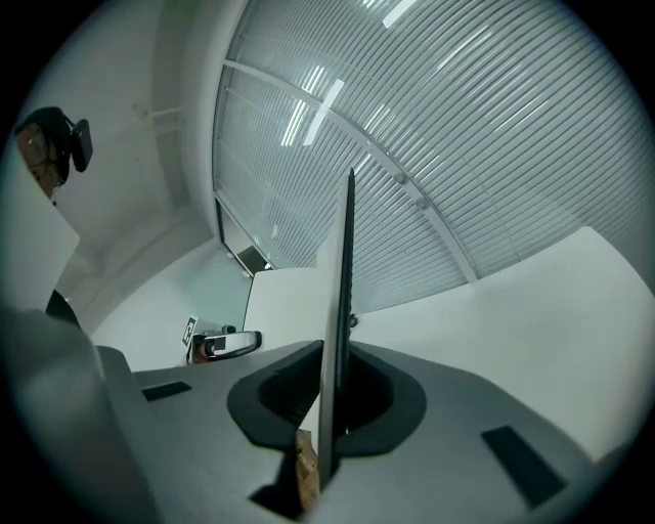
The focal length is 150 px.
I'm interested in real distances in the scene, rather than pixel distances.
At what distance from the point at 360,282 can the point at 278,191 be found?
0.74 meters

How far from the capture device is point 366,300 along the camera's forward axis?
888mm

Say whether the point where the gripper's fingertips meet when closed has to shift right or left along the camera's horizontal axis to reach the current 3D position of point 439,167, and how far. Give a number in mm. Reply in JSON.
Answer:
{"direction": "right", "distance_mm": 350}

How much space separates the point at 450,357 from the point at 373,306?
569mm

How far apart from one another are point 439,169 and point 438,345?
53.7 centimetres

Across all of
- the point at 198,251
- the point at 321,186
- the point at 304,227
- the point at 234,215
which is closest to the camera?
the point at 321,186

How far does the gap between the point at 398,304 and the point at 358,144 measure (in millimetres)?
736

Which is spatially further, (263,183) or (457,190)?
(263,183)

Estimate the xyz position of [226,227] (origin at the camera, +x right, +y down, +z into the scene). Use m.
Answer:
(-1.605, -0.529, 2.169)

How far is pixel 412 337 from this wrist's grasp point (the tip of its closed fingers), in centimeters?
54.0

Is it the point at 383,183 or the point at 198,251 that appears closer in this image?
the point at 383,183

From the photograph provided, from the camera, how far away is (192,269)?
6.836 feet

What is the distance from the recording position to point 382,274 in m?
0.73

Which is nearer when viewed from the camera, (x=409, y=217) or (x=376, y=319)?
(x=409, y=217)

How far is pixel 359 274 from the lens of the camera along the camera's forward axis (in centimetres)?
82.7

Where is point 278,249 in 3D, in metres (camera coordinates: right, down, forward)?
(-0.410, -0.099, 1.257)

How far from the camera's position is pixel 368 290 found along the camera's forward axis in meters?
0.83

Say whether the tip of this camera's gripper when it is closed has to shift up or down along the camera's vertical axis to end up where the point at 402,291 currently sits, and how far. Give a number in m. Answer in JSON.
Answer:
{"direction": "down", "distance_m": 0.093}

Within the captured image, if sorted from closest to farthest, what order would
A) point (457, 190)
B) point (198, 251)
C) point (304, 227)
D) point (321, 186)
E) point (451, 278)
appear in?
point (457, 190)
point (451, 278)
point (321, 186)
point (304, 227)
point (198, 251)

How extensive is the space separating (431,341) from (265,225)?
4.196 ft

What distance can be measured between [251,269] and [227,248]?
22.23 inches

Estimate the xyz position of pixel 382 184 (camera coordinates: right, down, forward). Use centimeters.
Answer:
(20.1, -28.2, 51.9)

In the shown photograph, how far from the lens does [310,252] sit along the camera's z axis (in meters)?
1.00

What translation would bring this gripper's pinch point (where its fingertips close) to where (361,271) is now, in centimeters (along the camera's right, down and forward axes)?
(18.7, 0.4, 69.8)

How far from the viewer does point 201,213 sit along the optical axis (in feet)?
7.26

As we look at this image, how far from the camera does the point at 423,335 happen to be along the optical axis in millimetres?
453

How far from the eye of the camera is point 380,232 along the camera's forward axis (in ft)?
2.07
